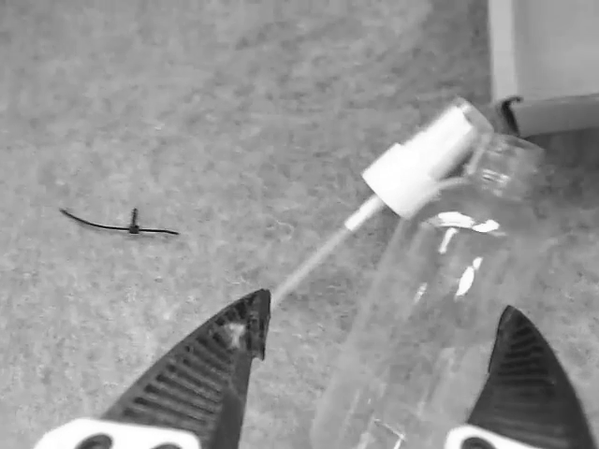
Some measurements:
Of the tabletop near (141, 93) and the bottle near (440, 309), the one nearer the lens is the bottle.
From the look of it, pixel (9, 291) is 30.5 centimeters from the camera.
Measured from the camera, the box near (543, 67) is 13.6 centimeters away.
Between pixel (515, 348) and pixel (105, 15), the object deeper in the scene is pixel (105, 15).
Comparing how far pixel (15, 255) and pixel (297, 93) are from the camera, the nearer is pixel (297, 93).
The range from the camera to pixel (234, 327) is 10.8 centimeters.
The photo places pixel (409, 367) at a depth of 15.6 centimeters.
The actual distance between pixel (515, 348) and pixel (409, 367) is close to 6.5 centimeters.
